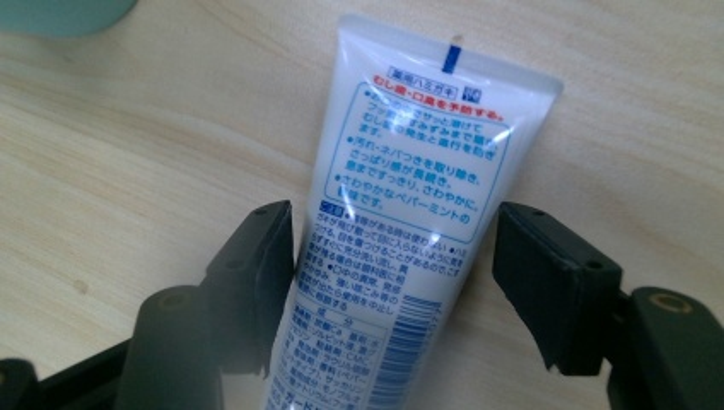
Compute the depth of the tube near (410,197) in camera coordinates. Use centimeters. Reply in plain English.

The depth is 9 centimetres.

What's the depth of pixel (513,392) in this frame, in centimeters? Reply in plain English.

Looks like 12 centimetres.

What's the depth of pixel (530,173) in this frame, in centimeters? Reply in plain English.

Around 11 centimetres.

If I'm looking through this camera, how far away is pixel (311,115), in centimeters? Reply in plain English.

Pixel (311,115) sits about 12 centimetres away.

Find the real distance, not the image one, between pixel (311,115) and the tube near (410,197). Use centimeters. Reply in plain English.

I'd say 4 centimetres.

